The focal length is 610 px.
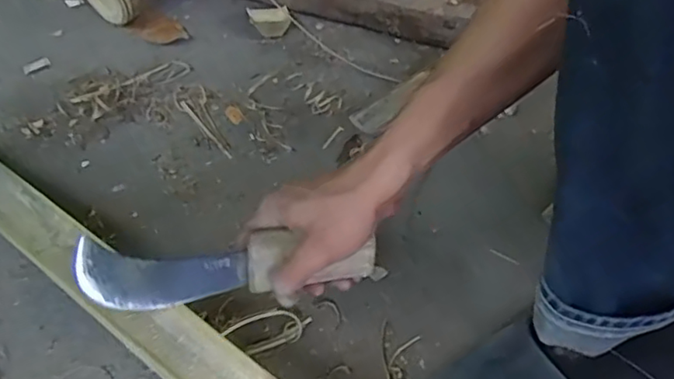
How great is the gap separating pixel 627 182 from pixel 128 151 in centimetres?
52.8

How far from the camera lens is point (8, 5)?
78.9cm

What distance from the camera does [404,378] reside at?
1.709ft

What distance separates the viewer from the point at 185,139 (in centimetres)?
67.6

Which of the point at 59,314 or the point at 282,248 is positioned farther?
the point at 59,314

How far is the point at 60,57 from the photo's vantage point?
73.0 cm

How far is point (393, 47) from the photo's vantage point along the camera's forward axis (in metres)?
0.776

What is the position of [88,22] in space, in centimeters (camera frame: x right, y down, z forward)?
(-31.4, -21.0, 77.0)

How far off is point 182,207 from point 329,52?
28.2cm

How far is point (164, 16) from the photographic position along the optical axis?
77.0cm

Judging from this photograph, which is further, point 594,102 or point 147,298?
point 147,298

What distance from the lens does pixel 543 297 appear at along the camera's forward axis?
1.190 ft

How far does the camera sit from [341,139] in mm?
679

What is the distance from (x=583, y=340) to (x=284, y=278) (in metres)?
0.202

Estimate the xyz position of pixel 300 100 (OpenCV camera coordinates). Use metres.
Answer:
(-0.043, -0.104, 0.712)

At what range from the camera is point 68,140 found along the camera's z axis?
2.191 feet

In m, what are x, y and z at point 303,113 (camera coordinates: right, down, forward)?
(-0.039, -0.088, 0.700)

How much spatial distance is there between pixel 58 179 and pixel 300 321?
306 millimetres

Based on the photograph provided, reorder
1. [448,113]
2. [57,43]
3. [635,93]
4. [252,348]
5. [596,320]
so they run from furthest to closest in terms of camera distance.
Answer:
[57,43] > [252,348] > [448,113] > [596,320] > [635,93]

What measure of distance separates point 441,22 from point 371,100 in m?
0.137

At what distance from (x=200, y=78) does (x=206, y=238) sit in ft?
0.718

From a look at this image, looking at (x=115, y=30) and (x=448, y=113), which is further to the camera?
(x=115, y=30)

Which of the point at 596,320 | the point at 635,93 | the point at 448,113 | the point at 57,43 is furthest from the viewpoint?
the point at 57,43
